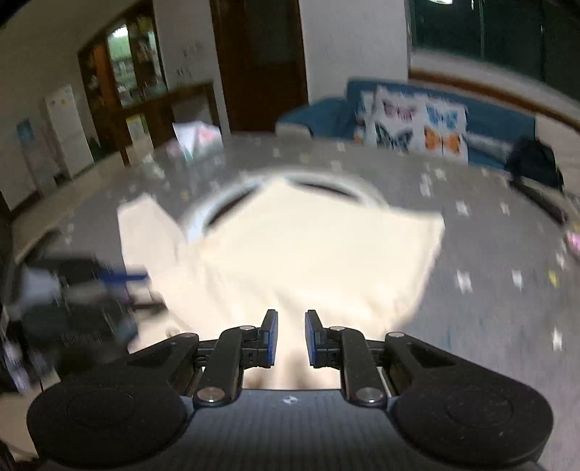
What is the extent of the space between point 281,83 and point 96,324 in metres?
2.447

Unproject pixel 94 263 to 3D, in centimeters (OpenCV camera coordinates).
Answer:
(-20.7, 1.3, 23.0)

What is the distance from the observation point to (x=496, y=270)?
26.1cm

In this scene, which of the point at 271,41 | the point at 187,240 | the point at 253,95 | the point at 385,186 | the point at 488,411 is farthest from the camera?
the point at 253,95

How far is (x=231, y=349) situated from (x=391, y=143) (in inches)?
58.79

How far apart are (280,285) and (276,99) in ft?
7.800

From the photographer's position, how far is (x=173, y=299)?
0.897 ft

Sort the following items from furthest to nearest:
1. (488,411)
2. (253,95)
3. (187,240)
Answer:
1. (253,95)
2. (187,240)
3. (488,411)

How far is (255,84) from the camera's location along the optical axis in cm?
217.5

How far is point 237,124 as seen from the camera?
2.447 m

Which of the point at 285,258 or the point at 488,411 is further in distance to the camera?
the point at 285,258

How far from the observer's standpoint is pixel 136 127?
351.7 centimetres

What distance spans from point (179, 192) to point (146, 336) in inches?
12.93

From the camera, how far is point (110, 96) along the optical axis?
2963 millimetres

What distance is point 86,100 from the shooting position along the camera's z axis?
115.90 inches

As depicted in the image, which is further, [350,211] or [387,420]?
[350,211]

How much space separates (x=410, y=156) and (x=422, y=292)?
1.270 ft

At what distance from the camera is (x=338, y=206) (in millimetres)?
383

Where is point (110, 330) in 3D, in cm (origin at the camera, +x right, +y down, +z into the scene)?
(-14.5, 6.4, 17.5)

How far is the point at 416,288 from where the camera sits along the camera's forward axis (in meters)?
0.249

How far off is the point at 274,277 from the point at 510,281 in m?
0.287

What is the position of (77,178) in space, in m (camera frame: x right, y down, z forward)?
(-3.230, -1.109, 3.037)
